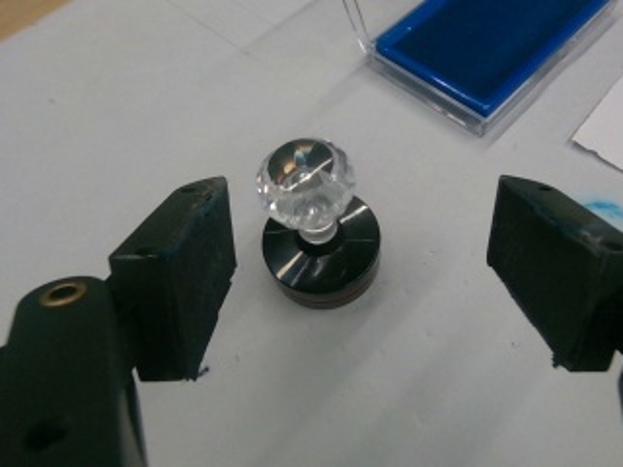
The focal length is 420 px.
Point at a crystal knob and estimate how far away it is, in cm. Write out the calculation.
Location: (304, 174)
Edge pixels: (285, 225), (326, 141)
Apparent size = √((326 − 285)² + (225 − 141)²) = 93 px
Physical size ≈ 3.2 cm
Distance from the camera = focal length × physical size ÷ apparent size = 420 × 3.2 ÷ 93 = 14.5 cm
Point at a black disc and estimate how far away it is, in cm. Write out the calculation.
Location: (324, 273)
Edge pixels: (270, 272), (377, 243)
Apparent size = √((377 − 270)² + (272 − 243)²) = 111 px
Physical size ≈ 4.7 cm
Distance from the camera = focal length × physical size ÷ apparent size = 420 × 4.7 ÷ 111 = 17.8 cm
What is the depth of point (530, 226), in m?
0.093
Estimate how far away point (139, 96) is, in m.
0.265
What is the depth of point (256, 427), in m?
0.174
